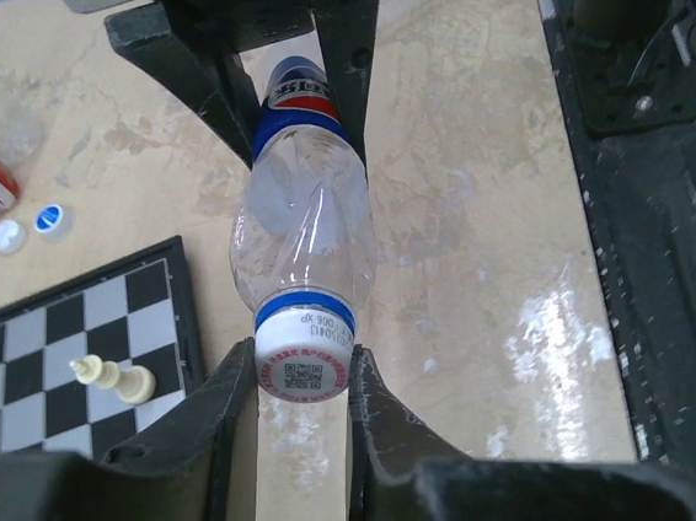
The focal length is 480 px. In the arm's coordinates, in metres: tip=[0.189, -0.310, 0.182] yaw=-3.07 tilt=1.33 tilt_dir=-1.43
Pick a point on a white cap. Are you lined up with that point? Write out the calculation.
White cap: pixel (304, 345)
Going straight down, the gripper lands at: (303, 358)
Offset right in the image ≈ 0.006 m
Offset up in the image ≈ -0.003 m
Image right, in the arm's axes = (cos(yaw), sin(yaw)) = (cos(-3.07), sin(-3.07)) = (-0.997, -0.072)
Image up, in the arm's axes = (-sin(yaw), cos(yaw)) = (0.072, -0.997)
Move = offset right · image right + offset up · image up = 0.006 · (-0.997, -0.072) + (-0.003) · (0.072, -0.997) = (-0.006, 0.003) m
New position = tip + move = (0.189, -0.310) + (-0.006, 0.003) = (0.183, -0.307) m
Length of the move = √((-0.006)² + 0.003²) = 0.007 m
Lined up (within 0.02 m)? 0.007 < 0.02, so yes
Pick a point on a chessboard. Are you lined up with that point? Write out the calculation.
Chessboard: pixel (6, 392)
Going straight down, the gripper lands at: (303, 358)
Offset right in the image ≈ -0.276 m
Offset up in the image ≈ 0.041 m (measured in the arm's xy plane; from this camera angle, the point appears below the landing spot)
Image right, in the arm's axes = (cos(yaw), sin(yaw)) = (cos(-3.07), sin(-3.07)) = (-0.997, -0.072)
Image up, in the arm's axes = (-sin(yaw), cos(yaw)) = (0.072, -0.997)
Move = offset right · image right + offset up · image up = -0.276 · (-0.997, -0.072) + 0.041 · (0.072, -0.997) = (0.278, -0.021) m
New position = tip + move = (0.189, -0.310) + (0.278, -0.021) = (0.467, -0.331) m
Length of the move = √(0.278² + (-0.021)²) = 0.279 m
Lined up (within 0.02 m)? 0.279 ≥ 0.02, so no
